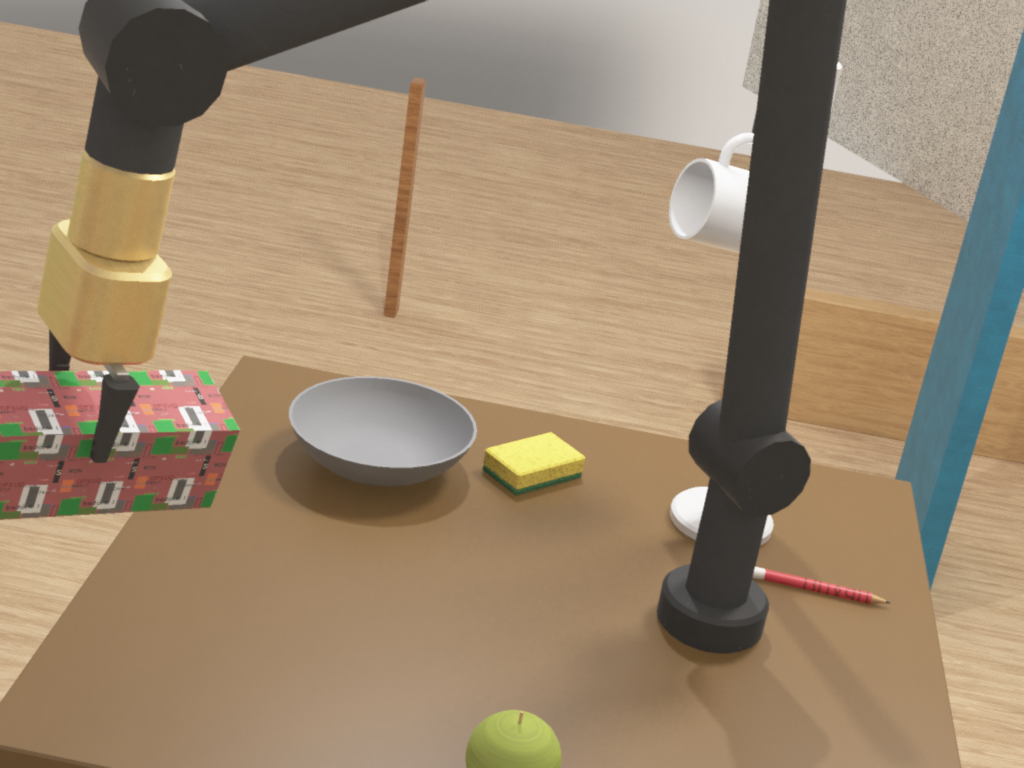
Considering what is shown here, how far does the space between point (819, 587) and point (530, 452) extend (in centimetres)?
31.1

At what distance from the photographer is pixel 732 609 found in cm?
136.8

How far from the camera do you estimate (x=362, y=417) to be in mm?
1622

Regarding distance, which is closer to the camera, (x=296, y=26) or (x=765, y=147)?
(x=296, y=26)

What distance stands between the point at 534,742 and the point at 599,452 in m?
0.561

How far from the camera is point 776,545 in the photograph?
1.542 meters

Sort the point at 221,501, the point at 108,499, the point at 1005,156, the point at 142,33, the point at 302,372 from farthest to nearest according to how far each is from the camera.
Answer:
1. the point at 1005,156
2. the point at 302,372
3. the point at 221,501
4. the point at 108,499
5. the point at 142,33

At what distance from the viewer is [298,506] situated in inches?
58.40

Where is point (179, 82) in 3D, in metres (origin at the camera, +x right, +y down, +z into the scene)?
(-0.195, -0.176, 0.938)

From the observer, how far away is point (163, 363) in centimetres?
373.5

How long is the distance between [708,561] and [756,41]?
5496 mm

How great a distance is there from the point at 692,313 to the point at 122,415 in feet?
11.556

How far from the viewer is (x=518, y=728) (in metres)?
1.140

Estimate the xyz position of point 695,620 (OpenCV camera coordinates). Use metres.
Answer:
(0.155, 0.200, 1.354)

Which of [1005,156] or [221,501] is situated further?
[1005,156]

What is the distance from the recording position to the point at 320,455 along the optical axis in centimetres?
149.1

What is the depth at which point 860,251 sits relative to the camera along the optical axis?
5084mm
